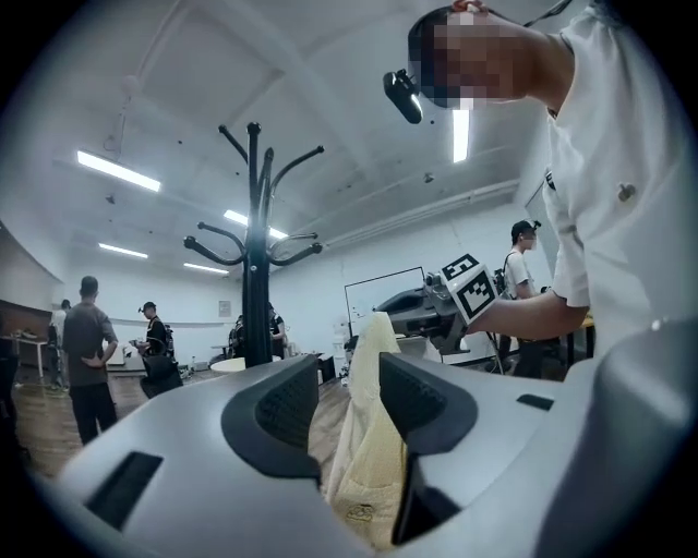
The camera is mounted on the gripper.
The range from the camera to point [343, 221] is 3.76m.
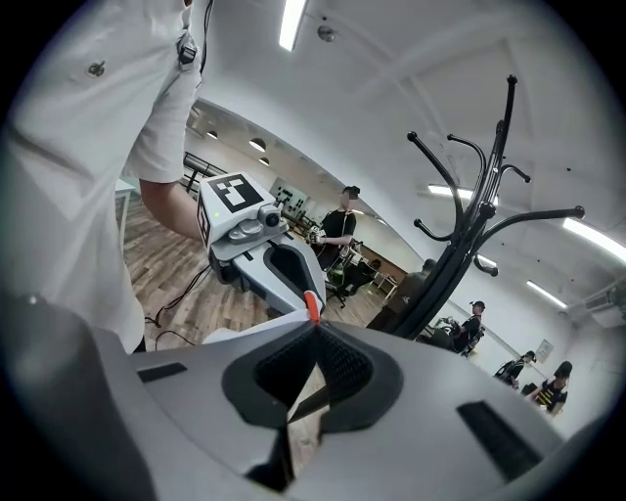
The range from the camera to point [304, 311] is 0.13m.
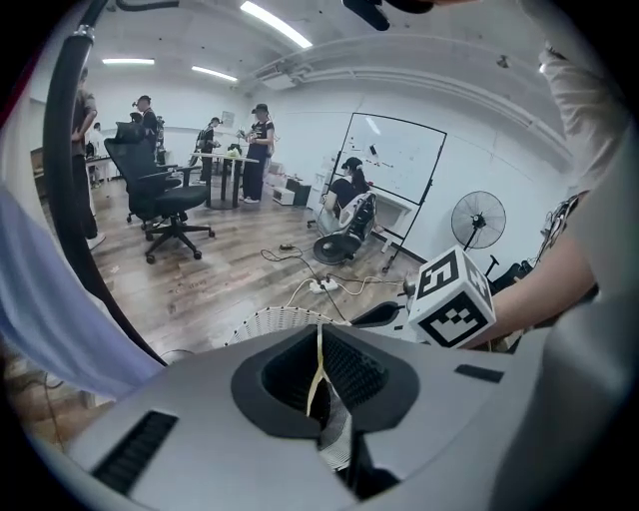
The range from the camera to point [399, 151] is 1.45m.
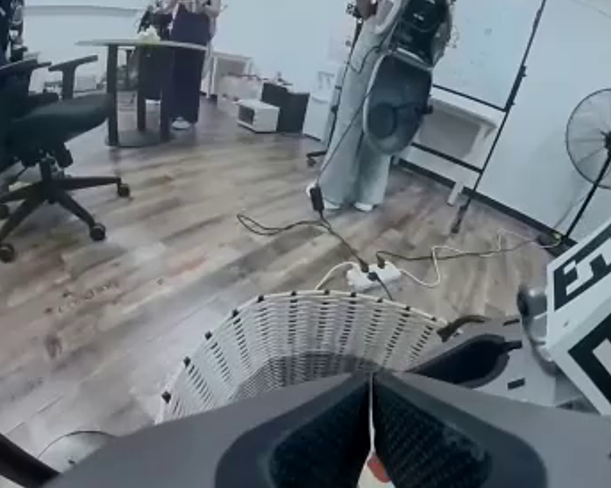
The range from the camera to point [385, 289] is 0.99m.
